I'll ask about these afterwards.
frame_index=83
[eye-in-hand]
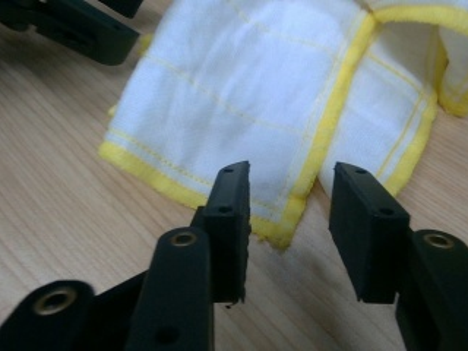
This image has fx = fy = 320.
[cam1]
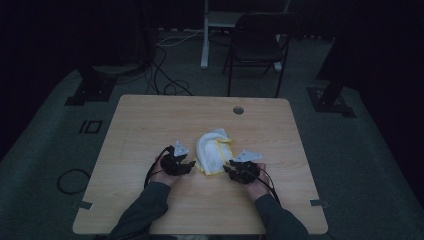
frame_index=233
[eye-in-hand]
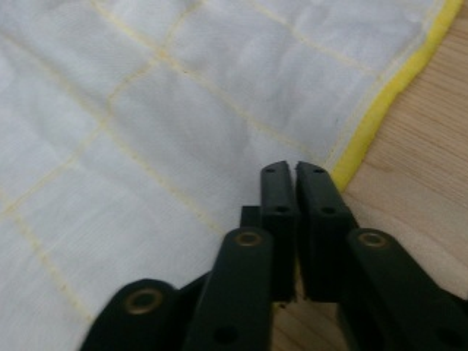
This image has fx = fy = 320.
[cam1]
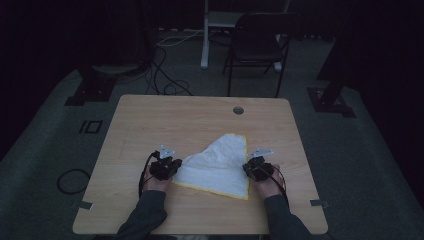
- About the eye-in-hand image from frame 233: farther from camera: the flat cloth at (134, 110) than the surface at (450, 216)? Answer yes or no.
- yes
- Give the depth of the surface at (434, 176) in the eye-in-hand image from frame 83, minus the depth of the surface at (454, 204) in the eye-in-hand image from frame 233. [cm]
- 2.9 cm
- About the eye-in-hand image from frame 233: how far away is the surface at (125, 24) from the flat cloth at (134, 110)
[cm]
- 5.0 cm
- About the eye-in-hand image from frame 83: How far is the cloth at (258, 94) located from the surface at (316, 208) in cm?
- 5.9 cm
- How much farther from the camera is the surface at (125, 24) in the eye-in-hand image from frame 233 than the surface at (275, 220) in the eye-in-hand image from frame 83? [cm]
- 2.3 cm
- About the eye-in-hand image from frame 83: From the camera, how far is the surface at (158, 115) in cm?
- 13.7 cm
